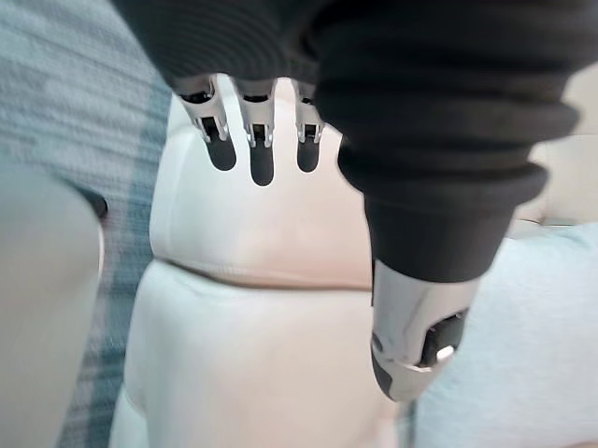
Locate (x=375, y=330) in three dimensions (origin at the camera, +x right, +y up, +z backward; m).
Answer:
(0.021, -0.030, -0.084)

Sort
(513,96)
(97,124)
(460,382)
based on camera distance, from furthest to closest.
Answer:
(97,124) > (460,382) > (513,96)

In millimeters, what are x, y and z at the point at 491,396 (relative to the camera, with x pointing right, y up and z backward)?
(262, -233, -395)

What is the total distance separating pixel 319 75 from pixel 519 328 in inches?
18.87

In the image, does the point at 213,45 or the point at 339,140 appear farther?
the point at 339,140

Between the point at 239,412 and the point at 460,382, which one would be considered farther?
the point at 460,382

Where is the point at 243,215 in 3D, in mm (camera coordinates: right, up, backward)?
(-69, 18, -308)

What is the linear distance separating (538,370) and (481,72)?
1.636ft

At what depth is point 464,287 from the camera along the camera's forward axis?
0.220 ft

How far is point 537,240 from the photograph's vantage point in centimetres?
45.4

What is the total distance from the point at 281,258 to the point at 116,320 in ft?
1.42

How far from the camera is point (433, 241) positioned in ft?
0.20

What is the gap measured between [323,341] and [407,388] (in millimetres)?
251

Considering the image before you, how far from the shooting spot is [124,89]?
55.0cm

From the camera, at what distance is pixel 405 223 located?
6.2 cm

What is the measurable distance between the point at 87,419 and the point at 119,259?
0.29 metres

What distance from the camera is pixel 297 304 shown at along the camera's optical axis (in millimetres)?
315

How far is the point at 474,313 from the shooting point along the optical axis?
41.4 cm

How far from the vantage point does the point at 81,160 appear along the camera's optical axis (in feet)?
1.66

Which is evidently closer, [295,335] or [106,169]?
[295,335]

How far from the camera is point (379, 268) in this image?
0.07 m

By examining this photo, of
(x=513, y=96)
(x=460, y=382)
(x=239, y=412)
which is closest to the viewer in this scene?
(x=513, y=96)

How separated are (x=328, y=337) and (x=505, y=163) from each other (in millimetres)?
307
